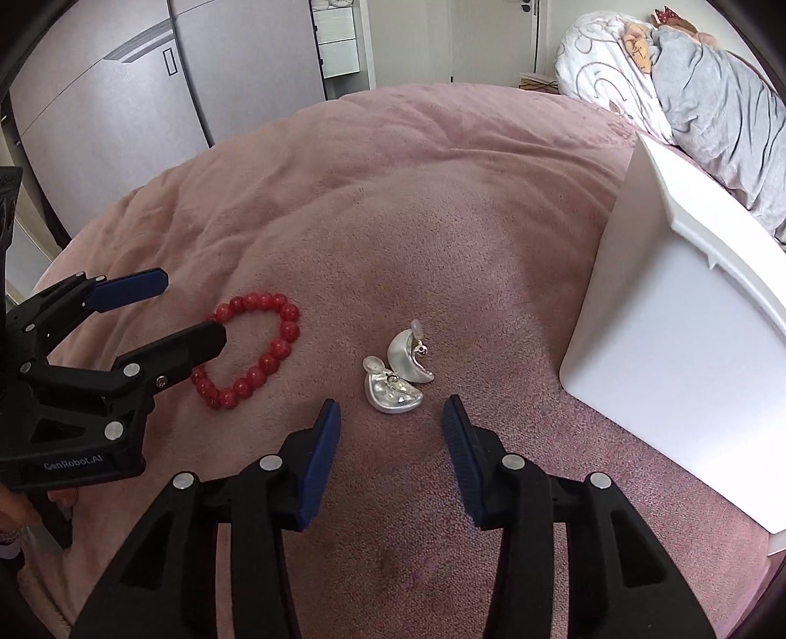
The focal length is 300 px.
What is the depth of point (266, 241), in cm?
18.5
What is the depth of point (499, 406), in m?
0.121
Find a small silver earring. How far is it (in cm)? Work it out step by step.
Pixel: (407, 347)
Edges: (402, 331), (415, 383)
Apparent size = sqrt((415 - 402)^2 + (383 - 331)^2) = 54 px
True size ≈ 2.4 cm
Depth = focal length * true size / apparent size = 300 * 2.4 / 54 = 13.3 cm
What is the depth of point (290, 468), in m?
0.078
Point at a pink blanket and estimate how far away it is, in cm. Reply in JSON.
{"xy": [457, 207], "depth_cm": 18.3}
